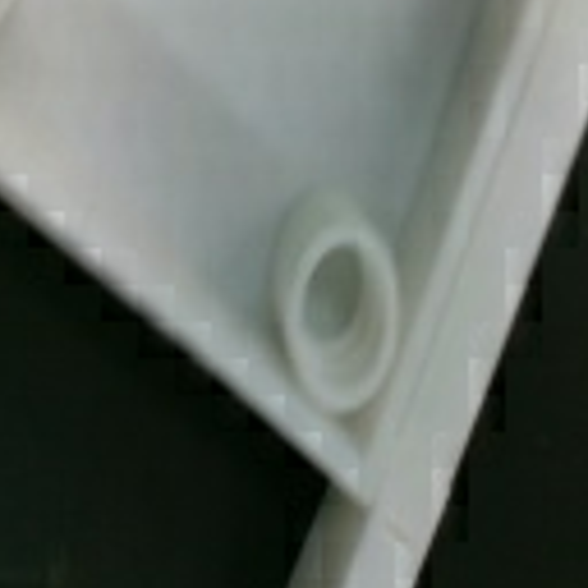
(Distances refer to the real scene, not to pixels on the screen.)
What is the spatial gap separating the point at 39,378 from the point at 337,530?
0.095m

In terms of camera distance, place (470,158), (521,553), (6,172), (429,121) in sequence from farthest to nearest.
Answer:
(521,553), (429,121), (470,158), (6,172)

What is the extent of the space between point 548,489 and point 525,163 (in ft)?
0.292

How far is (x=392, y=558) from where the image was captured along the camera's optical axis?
0.732ft

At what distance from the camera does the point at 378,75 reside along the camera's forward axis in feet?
0.734

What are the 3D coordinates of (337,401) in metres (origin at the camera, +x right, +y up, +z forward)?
(0.013, -0.018, 0.210)

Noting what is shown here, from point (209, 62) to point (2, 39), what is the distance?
0.182 feet

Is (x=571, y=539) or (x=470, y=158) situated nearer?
(x=470, y=158)

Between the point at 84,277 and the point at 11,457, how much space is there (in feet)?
0.124

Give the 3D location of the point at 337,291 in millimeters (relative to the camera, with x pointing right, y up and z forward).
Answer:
(14, 0, 225)

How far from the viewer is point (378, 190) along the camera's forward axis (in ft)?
0.754

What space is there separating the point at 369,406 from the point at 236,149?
5.9cm

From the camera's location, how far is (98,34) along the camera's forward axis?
0.673 ft

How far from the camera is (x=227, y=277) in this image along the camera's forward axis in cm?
22.4

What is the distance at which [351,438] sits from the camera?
0.217m

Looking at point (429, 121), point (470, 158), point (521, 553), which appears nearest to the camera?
point (470, 158)

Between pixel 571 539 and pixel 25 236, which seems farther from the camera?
pixel 571 539

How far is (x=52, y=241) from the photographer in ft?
0.706

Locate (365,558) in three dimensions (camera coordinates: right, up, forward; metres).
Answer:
(0.022, -0.045, 0.222)

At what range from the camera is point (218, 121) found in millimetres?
216

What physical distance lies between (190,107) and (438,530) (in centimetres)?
12.3

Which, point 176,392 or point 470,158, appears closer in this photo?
point 470,158

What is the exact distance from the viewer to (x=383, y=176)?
0.229 meters
